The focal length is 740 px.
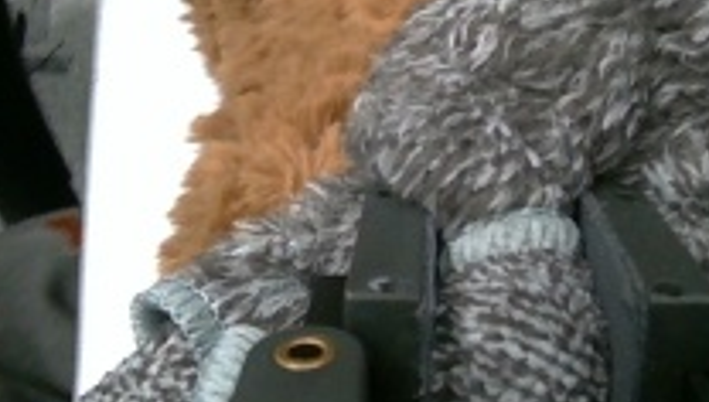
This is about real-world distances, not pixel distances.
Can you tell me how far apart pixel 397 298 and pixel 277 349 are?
1.2 centimetres

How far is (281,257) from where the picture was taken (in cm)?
9.8

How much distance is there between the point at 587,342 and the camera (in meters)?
0.079

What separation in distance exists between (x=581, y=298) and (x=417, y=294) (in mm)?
21

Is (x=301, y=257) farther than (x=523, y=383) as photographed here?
Yes

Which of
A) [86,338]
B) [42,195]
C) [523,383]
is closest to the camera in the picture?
[523,383]

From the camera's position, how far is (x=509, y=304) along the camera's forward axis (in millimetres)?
80

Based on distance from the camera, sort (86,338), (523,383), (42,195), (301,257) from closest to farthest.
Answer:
(523,383), (301,257), (86,338), (42,195)

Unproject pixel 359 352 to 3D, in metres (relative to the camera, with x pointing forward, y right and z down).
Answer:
(0.069, 0.001, 0.014)

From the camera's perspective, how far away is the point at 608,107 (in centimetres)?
8.9

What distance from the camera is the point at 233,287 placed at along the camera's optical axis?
9.5cm

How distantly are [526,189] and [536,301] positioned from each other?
1.5 cm

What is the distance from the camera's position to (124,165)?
28.2cm

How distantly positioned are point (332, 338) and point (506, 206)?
29mm

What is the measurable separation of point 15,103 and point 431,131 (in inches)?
17.73

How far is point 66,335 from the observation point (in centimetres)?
34.4

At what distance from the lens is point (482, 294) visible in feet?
0.268

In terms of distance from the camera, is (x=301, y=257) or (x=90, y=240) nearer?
(x=301, y=257)

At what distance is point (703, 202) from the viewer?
9.3 centimetres

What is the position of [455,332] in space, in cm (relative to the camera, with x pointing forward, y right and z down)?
(8.0, 1.1, 1.4)

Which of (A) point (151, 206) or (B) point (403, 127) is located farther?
(A) point (151, 206)

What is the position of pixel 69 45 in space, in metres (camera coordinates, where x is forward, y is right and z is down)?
(1.395, -0.516, -0.284)
